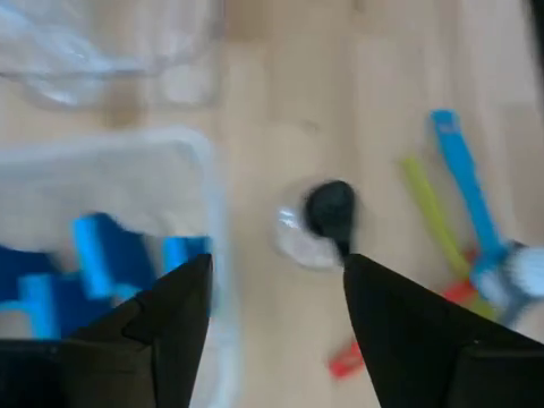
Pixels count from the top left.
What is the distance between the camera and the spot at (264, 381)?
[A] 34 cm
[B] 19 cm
A

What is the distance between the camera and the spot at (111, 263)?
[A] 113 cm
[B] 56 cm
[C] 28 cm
C

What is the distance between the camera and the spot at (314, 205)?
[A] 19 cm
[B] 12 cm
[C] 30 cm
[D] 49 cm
A

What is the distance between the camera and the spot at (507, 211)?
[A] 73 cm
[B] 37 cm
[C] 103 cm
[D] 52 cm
B

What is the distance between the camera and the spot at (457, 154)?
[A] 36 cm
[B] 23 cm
A

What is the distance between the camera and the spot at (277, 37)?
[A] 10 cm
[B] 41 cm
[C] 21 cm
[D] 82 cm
B

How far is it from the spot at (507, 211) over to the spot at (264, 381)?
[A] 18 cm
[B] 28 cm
B

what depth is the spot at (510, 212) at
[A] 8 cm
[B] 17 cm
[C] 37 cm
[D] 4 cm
C

